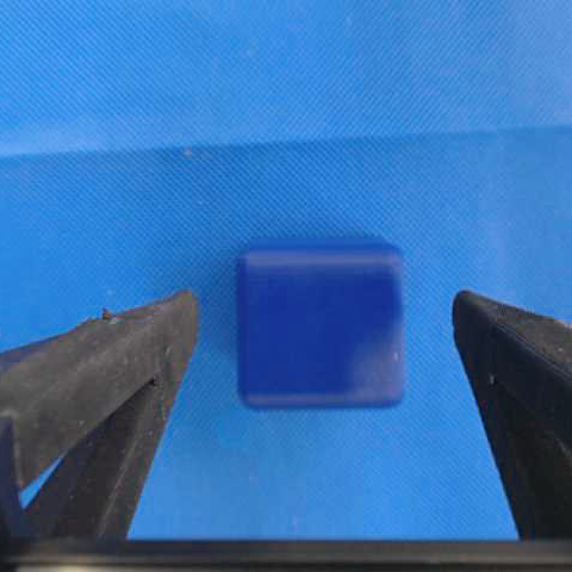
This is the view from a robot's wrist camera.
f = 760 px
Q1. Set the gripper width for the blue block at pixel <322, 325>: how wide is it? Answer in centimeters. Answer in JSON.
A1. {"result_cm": 4.0}

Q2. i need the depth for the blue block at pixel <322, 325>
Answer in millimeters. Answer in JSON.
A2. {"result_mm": 182}

